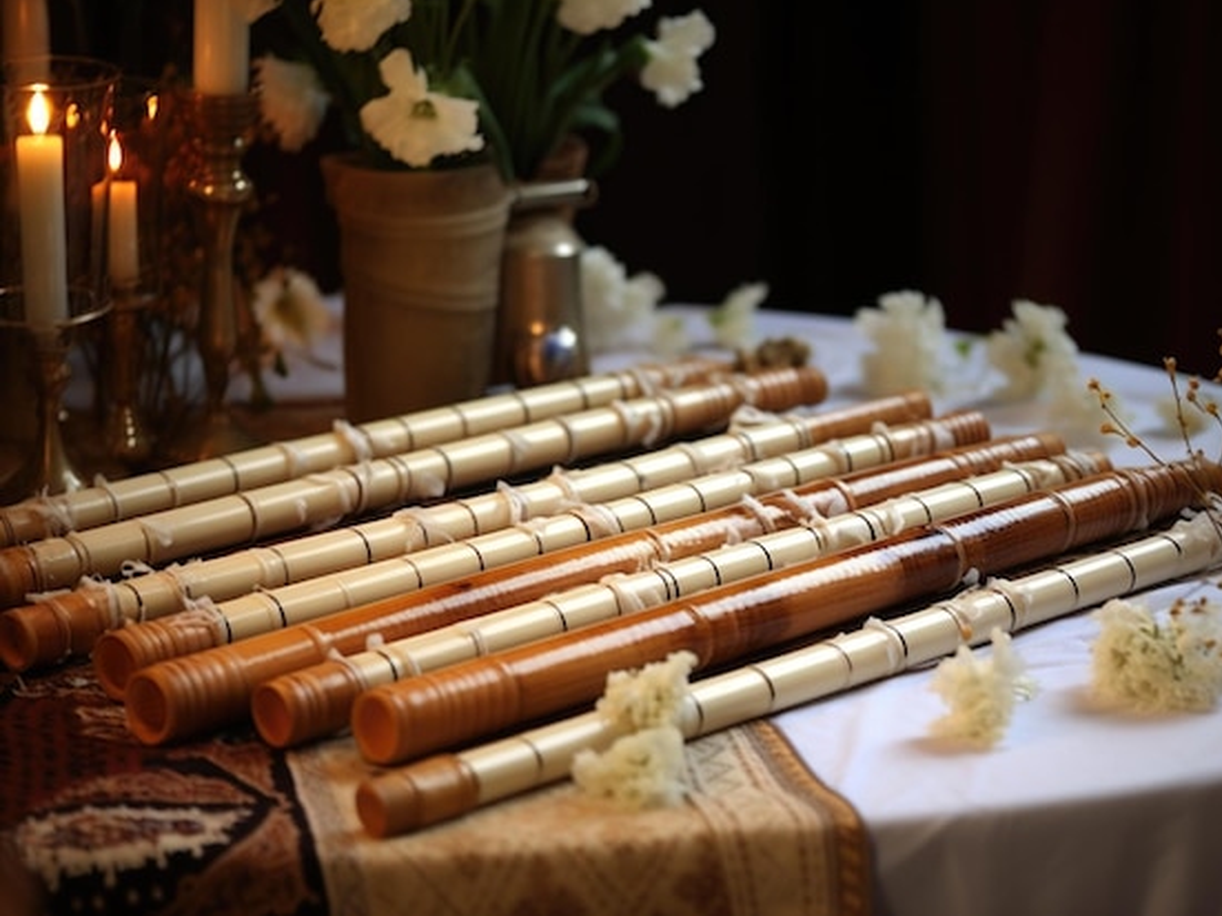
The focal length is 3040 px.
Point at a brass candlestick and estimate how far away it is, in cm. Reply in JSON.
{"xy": [218, 265], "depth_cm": 177.5}
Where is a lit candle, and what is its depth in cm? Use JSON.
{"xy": [43, 218], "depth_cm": 163.2}
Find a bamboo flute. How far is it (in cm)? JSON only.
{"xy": [522, 582], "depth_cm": 154.2}
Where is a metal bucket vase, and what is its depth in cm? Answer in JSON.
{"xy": [418, 282], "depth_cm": 183.7}
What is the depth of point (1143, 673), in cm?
147.4
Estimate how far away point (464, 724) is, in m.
1.414
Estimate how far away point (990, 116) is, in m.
2.494
